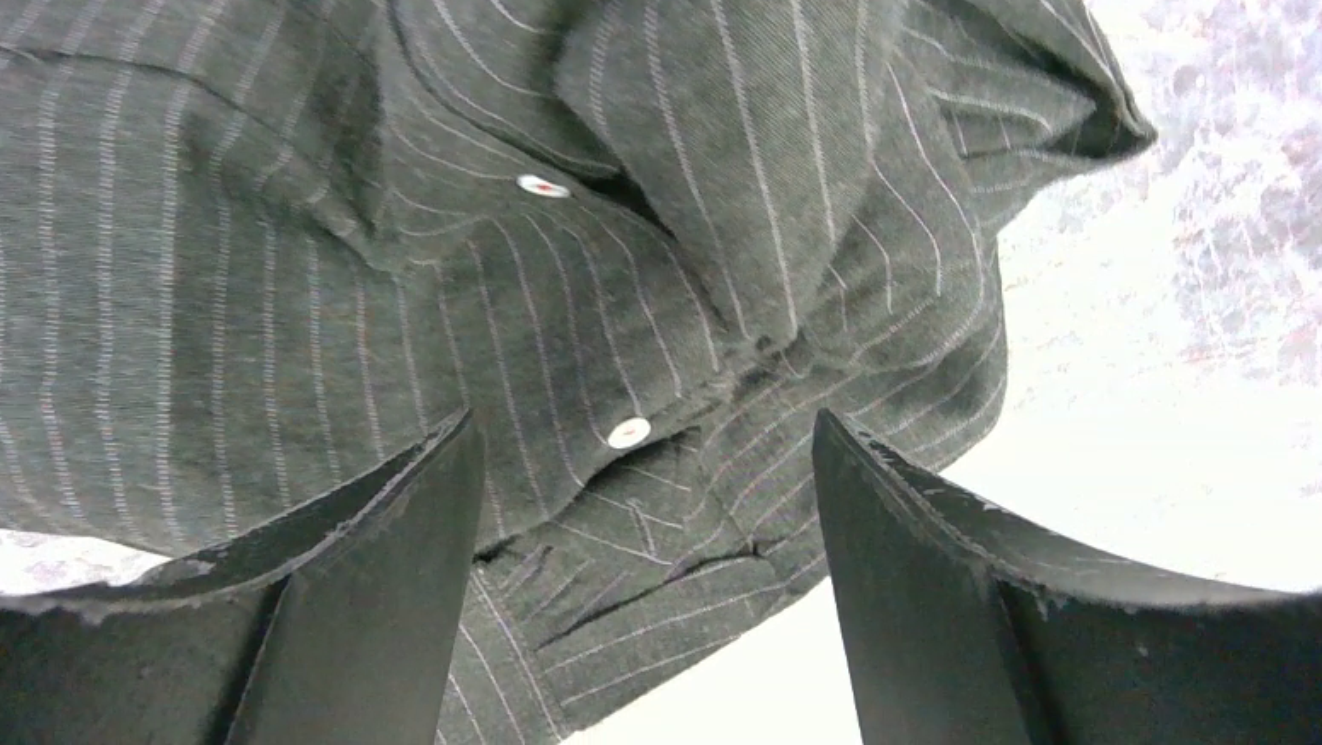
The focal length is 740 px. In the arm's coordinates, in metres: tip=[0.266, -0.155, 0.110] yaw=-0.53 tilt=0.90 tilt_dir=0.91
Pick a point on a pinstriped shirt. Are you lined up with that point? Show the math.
Pinstriped shirt: at (266, 217)
Going straight down, the gripper lands at: (630, 415)
Offset right in the image ~ -0.086 m
Offset up in the image ~ 0.047 m
Image right, in the arm's axes = (cos(yaw), sin(yaw)) = (cos(-0.53), sin(-0.53)) = (0.863, -0.506)
Image up, in the arm's axes = (-sin(yaw), cos(yaw)) = (0.506, 0.863)
Move = offset right * image right + offset up * image up = -0.086 * (0.863, -0.506) + 0.047 * (0.506, 0.863) = (-0.050, 0.084) m
Target = tip + move = (0.266, -0.155) + (-0.050, 0.084) = (0.216, -0.071) m
Distance to move = sqrt((-0.050)**2 + 0.084**2) = 0.098 m
Lined up (within 0.02 m)? 0.098 >= 0.02, so no
